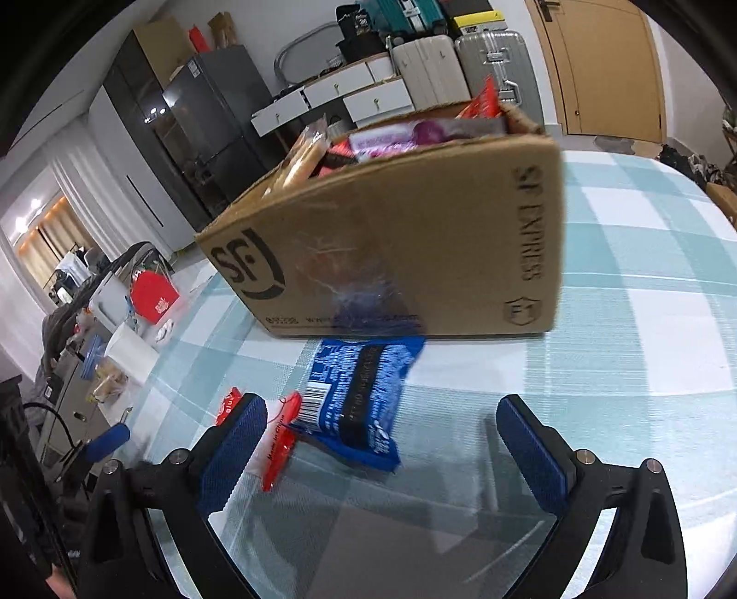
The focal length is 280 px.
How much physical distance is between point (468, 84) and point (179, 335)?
5.278ft

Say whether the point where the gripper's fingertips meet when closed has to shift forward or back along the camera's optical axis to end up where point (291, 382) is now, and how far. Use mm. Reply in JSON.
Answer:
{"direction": "forward", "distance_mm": 74}

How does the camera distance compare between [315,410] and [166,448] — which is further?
[166,448]

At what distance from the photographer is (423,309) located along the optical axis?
0.477 feet

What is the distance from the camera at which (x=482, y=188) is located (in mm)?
88

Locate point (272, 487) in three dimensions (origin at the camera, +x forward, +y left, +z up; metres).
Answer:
(0.150, 0.070, -0.109)

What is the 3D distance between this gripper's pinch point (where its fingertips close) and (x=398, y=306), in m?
0.048

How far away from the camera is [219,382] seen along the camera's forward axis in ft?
0.775

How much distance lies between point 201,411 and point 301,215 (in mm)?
220

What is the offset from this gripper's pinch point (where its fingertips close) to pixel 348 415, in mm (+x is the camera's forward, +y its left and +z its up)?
(-2, 16, -9)

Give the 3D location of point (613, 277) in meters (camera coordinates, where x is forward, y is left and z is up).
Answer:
(0.155, -0.172, 0.031)

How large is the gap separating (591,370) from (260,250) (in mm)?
198

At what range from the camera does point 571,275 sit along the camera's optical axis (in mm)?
172

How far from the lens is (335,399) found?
0.138m

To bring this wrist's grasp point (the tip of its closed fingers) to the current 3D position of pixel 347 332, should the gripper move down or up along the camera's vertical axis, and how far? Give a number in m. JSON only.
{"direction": "up", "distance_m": 0.027}

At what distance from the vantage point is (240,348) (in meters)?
0.255

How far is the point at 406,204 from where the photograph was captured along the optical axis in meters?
0.102

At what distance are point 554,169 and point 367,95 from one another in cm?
167.6

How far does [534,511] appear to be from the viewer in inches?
3.78

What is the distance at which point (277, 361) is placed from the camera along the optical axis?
222 millimetres

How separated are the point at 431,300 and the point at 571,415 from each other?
3.90 inches

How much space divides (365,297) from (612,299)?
0.549 ft

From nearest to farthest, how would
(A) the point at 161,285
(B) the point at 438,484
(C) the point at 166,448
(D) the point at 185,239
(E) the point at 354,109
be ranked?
(B) the point at 438,484 → (C) the point at 166,448 → (A) the point at 161,285 → (E) the point at 354,109 → (D) the point at 185,239

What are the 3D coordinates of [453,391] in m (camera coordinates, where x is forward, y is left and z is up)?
(0.156, -0.042, -0.042)

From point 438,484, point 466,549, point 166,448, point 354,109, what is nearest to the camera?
point 466,549

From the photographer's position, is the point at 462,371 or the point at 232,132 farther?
the point at 232,132

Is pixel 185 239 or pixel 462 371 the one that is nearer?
pixel 462 371
